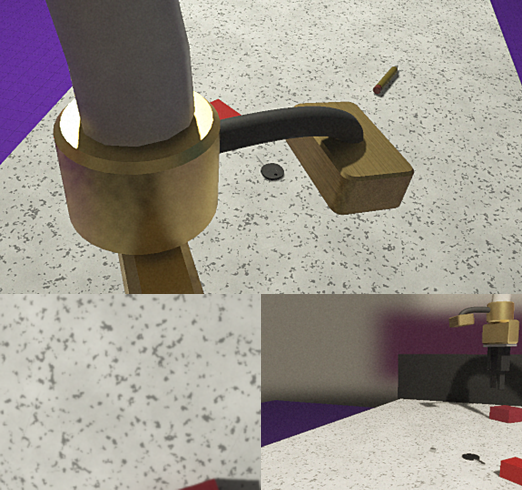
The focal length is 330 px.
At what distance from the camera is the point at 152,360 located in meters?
0.23

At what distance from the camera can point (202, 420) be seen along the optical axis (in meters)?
0.23

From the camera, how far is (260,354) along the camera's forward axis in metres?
0.22

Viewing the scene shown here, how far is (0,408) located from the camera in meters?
0.25

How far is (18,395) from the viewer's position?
0.800ft
